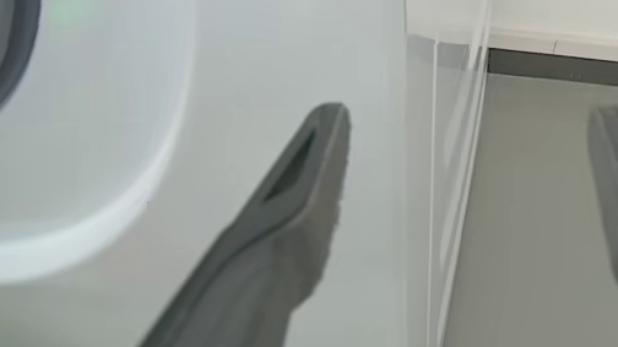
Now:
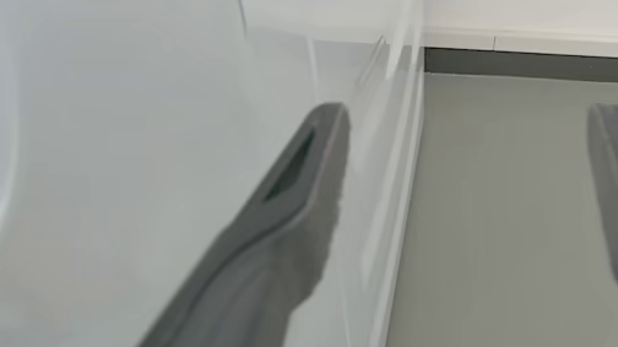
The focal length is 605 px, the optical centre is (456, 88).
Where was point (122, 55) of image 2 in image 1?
[291, 53]
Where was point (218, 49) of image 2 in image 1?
[380, 52]
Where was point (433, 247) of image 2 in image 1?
[490, 243]
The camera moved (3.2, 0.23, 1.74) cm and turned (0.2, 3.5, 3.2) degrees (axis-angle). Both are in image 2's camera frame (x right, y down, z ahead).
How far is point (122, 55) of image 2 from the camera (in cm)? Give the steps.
In image 1: (291, 53)
Lens distortion: small
Without the rotation = (291, 53) rotated by (-0.2, -3.5, -3.2) degrees = (249, 65)
Parallax in x = 249 - 122 = 127 px
Pixels from centre = 249 - 456 = -207 px
Depth = (focal length · move right - pixels from centre · move ahead) / parallax = (605 · 3.2 - (-207) · 1.74) / 127 = (1936 - (-360.18)) / 127 = 2296.18 / 127 = 18.1 cm
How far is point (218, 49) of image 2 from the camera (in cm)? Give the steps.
In image 1: (380, 52)
Lens distortion: small
Without the rotation = (380, 52) rotated by (-0.2, -3.5, -3.2) degrees = (340, 59)
Parallax in x = 340 - 218 = 122 px
Pixels from centre = 340 - 456 = -116 px
Depth = (focal length · move right - pixels from centre · move ahead) / parallax = (605 · 3.2 - (-116) · 1.74) / 122 = (1936 - (-201.84)) / 122 = 2137.84 / 122 = 17.5 cm
